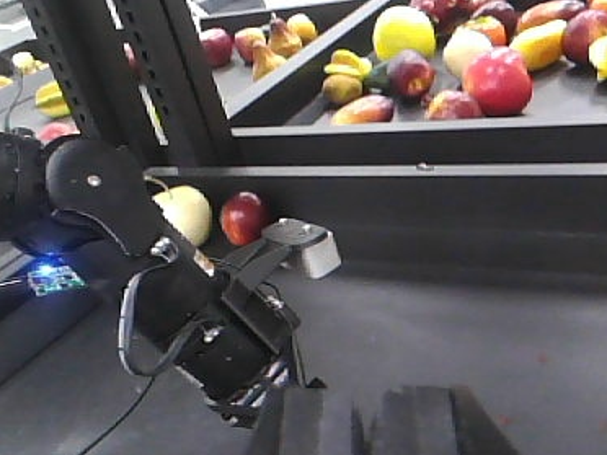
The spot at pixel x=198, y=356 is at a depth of 53.8 cm.
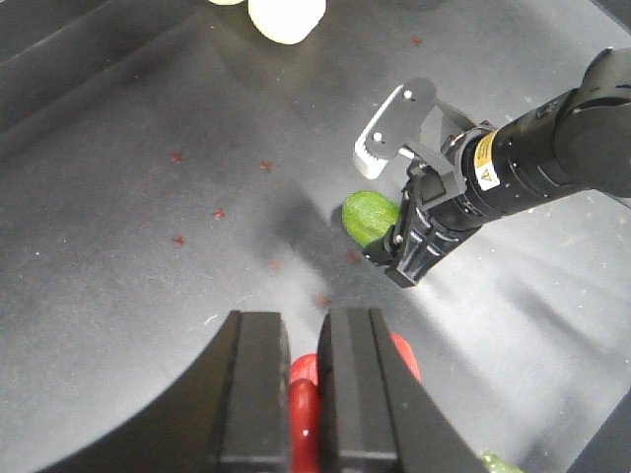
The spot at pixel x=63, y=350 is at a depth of 44.2 cm.
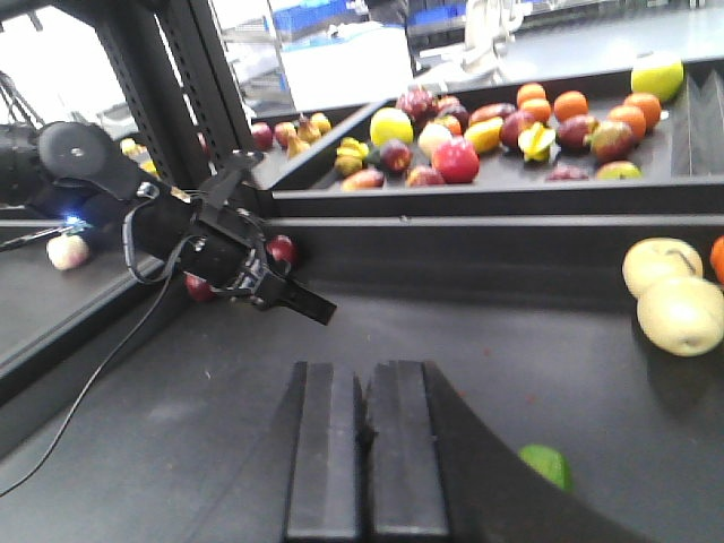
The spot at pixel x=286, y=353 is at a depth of 76.6 cm.
